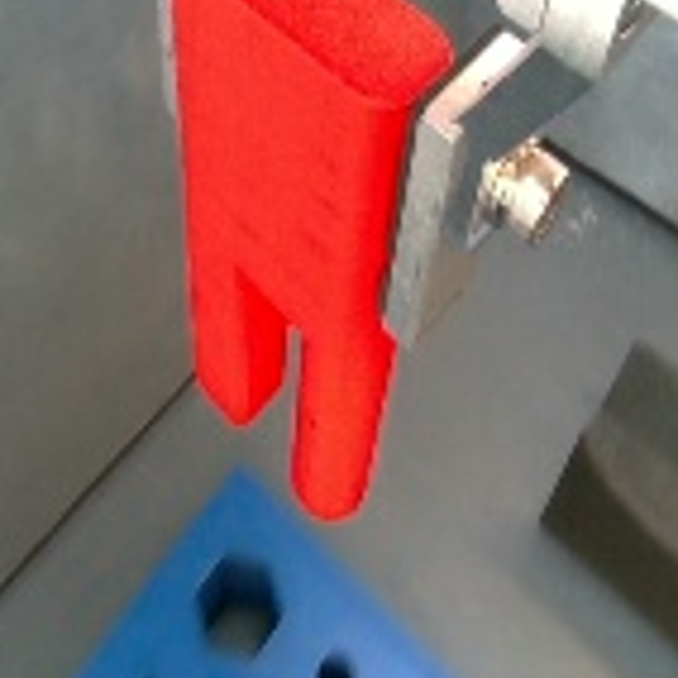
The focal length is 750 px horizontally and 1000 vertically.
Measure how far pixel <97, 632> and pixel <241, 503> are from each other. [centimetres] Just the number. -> 10.1
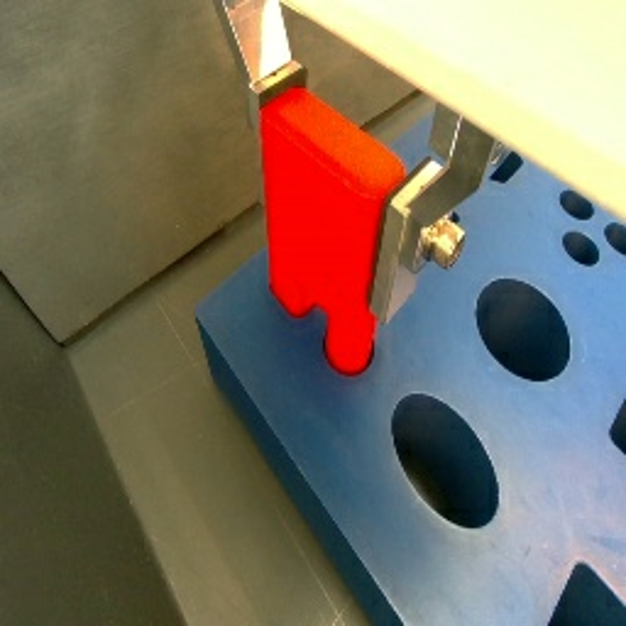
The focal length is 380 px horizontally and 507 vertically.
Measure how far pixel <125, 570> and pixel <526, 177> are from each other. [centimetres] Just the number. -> 26.1
